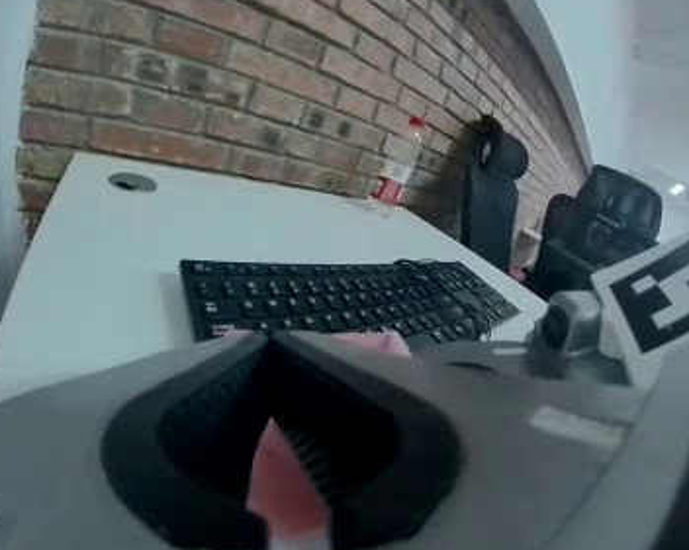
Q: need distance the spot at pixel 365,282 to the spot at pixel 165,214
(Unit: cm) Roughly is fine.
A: Looks like 23 centimeters.
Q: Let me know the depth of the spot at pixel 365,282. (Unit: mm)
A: Estimated at 311 millimeters.
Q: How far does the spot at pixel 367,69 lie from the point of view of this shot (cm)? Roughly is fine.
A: Roughly 53 centimeters.
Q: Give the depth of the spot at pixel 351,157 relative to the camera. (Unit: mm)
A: Maybe 642 millimeters.
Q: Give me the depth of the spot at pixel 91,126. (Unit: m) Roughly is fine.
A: It's 0.29 meters away.
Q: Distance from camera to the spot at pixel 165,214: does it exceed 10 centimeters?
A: yes
